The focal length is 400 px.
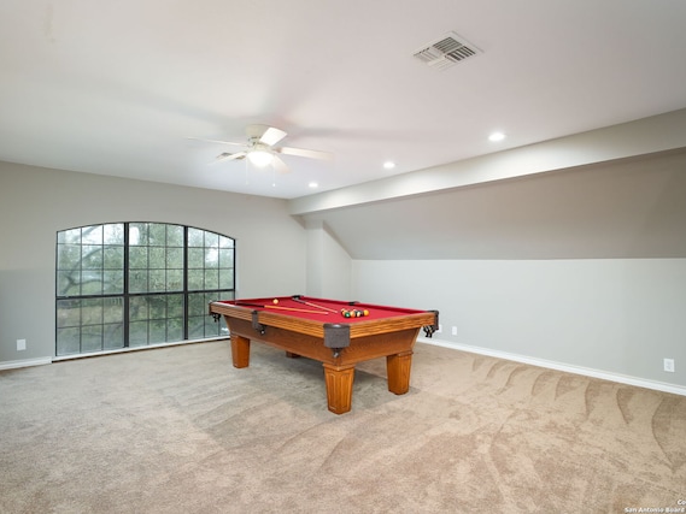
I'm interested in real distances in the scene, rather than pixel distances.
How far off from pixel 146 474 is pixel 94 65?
8.07ft

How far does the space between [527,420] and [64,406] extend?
3867 mm

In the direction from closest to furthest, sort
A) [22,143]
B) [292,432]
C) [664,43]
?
1. [664,43]
2. [292,432]
3. [22,143]

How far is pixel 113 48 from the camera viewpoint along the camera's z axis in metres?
2.20

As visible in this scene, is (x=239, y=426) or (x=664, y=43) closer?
(x=664, y=43)

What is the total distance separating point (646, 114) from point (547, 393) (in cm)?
254

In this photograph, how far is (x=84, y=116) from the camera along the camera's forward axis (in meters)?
3.18

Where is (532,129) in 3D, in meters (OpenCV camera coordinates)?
(1.65, -1.11, 3.47)

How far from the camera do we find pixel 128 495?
2131 millimetres

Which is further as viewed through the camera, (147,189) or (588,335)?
(147,189)

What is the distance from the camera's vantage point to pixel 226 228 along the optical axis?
21.0 ft

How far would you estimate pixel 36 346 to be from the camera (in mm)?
4834

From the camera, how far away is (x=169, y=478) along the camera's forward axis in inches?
90.4

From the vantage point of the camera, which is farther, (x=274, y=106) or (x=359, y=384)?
(x=359, y=384)

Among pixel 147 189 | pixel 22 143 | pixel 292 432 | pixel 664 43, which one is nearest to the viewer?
pixel 664 43

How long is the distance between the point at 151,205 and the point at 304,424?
4.11 metres

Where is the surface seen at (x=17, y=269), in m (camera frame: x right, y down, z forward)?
(-3.87, 0.14, 4.72)

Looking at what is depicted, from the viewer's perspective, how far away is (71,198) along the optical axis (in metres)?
5.08

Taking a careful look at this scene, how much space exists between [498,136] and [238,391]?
3.42 m

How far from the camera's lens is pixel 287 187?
236 inches

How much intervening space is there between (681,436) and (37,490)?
4.15 metres

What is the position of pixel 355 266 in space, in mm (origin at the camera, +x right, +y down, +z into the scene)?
(226, 181, 7450)

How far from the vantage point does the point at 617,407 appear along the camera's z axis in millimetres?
3412
